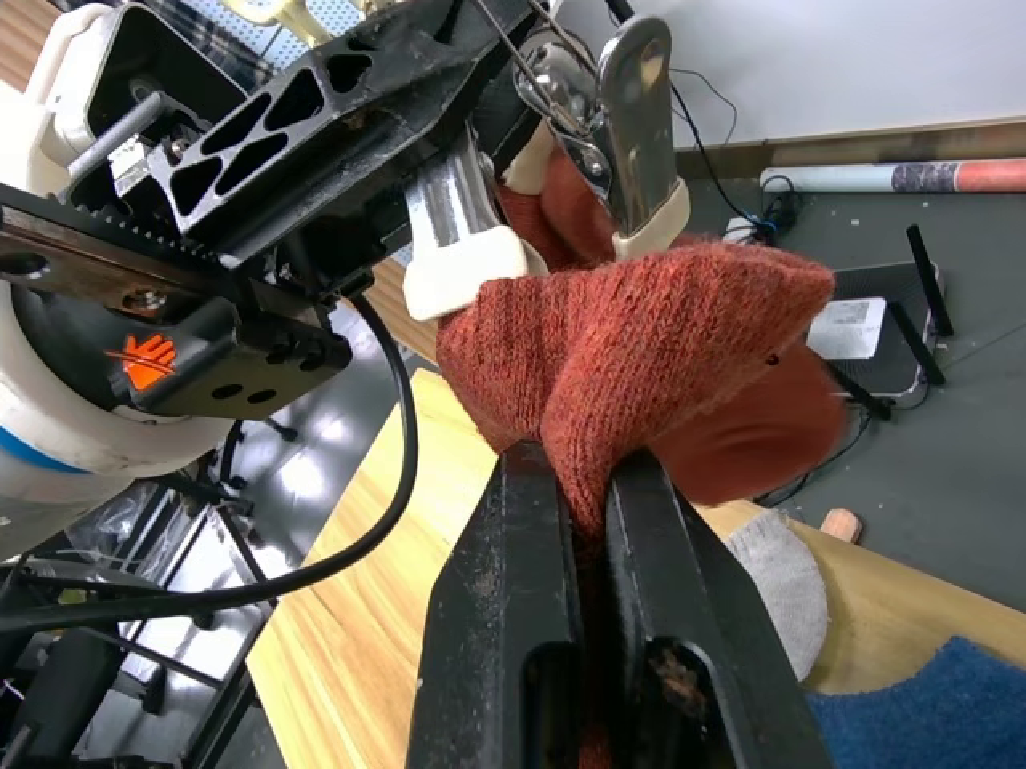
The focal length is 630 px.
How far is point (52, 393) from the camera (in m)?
0.12
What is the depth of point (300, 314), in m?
0.12
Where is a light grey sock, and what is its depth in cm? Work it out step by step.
Position in the image: (781, 567)
Opposite edges: (753, 519), (820, 646)
Span in the image = √((820 − 753)² + (646 − 519)²) = 144 px
Actual span ≈ 5.4 cm
Distance from the camera = focal length × actual span ÷ span in the image = 630 × 5.4 ÷ 144 = 23.6 cm
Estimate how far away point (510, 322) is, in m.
0.09
